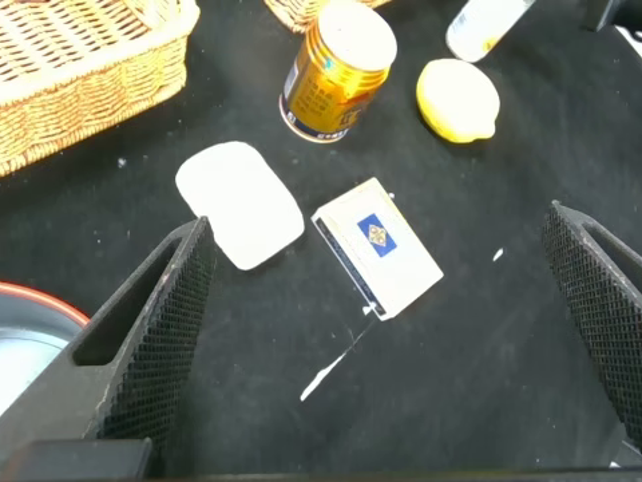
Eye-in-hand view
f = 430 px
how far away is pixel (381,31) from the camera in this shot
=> 30.0 centimetres
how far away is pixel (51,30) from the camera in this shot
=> 30.8 centimetres
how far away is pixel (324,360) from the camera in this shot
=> 29.5 centimetres
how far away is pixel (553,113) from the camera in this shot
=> 49.2 centimetres
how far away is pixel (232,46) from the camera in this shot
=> 36.1 centimetres
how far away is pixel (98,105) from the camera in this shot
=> 27.7 centimetres
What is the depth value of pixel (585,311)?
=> 10.0 centimetres
